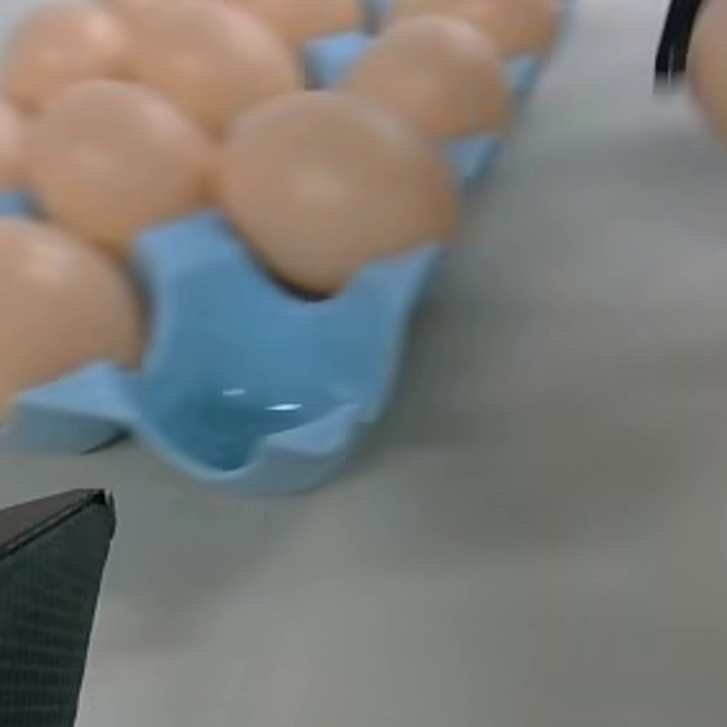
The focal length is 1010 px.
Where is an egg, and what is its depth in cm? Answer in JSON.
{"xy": [331, 183], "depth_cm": 17.2}
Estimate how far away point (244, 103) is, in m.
0.21
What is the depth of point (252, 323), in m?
0.18
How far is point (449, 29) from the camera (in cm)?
20.6
